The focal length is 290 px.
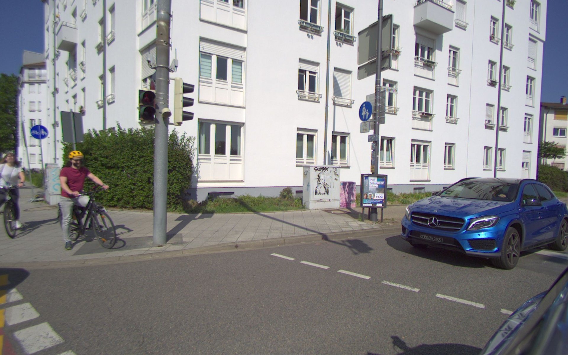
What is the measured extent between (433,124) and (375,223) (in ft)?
37.7

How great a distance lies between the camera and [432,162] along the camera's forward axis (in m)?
17.0

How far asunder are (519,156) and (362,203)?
2079 cm

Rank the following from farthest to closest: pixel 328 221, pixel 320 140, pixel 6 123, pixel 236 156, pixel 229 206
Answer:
pixel 6 123 → pixel 320 140 → pixel 236 156 → pixel 229 206 → pixel 328 221

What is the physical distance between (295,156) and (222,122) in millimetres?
3336

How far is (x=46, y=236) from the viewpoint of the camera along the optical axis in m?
6.27

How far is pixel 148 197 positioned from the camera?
9.18 meters

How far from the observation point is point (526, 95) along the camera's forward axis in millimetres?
22101

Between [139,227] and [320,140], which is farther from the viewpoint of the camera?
[320,140]

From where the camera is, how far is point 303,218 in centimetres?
852

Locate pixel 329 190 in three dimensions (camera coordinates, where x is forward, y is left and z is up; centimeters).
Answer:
(1042, -176, -57)

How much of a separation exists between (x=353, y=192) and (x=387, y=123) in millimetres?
5798

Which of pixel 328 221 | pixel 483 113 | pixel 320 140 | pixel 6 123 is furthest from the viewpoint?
pixel 6 123

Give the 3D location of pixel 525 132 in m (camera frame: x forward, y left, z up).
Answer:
(22.29, -18.63, 3.04)

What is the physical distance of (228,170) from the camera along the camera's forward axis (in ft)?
37.2

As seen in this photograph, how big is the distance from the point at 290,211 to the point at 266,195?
2442mm

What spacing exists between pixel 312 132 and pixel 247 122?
3.13 metres

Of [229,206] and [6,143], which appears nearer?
[229,206]

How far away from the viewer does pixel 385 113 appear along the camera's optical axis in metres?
14.9

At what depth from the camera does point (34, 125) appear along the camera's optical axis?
38.8ft

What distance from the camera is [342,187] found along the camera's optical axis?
10793 mm

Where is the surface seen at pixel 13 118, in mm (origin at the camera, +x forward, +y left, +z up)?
(61888, 56171, 11247)

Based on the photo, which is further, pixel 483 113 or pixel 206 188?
pixel 483 113
